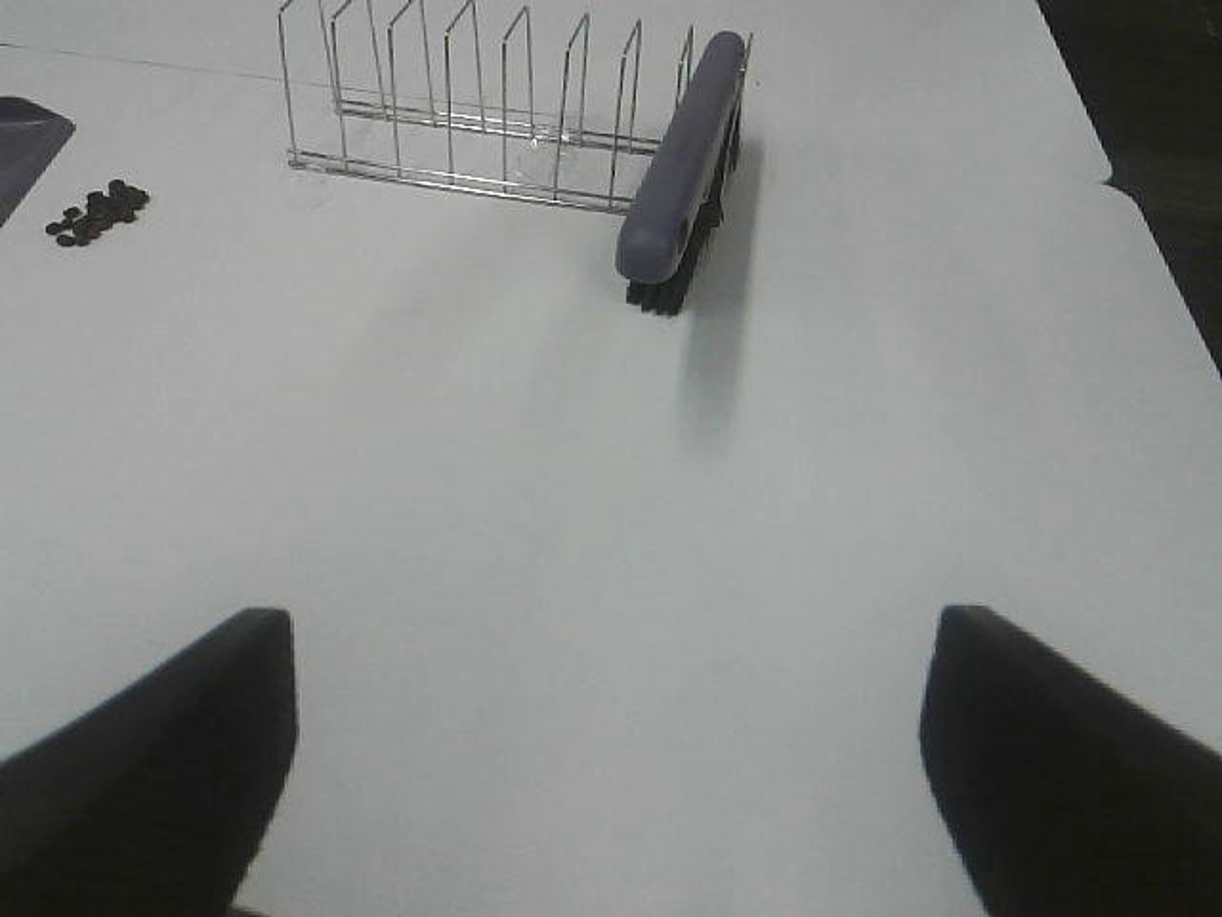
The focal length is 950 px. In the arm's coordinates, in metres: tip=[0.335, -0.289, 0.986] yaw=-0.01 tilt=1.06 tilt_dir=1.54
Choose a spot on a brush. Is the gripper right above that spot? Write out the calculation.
Brush: at (682, 161)
Where the gripper would land: below the image
Error right in the image ~ 0.049 m
Error up in the image ~ 0.339 m
Image right, in the arm's axes = (cos(yaw), sin(yaw)) = (cos(-0.01), sin(-0.01)) = (1.000, -0.010)
Image up, in the arm's axes = (-sin(yaw), cos(yaw)) = (0.010, 1.000)
Move = error right * image right + error up * image up = 0.049 * (1.000, -0.010) + 0.339 * (0.010, 1.000) = (0.052, 0.339) m
Goal = tip + move = (0.335, -0.289) + (0.052, 0.339) = (0.387, 0.050) m
Distance to move = sqrt(0.052**2 + 0.339**2) = 0.343 m
Lined up (within 0.02 m)? 0.343 >= 0.02, so no
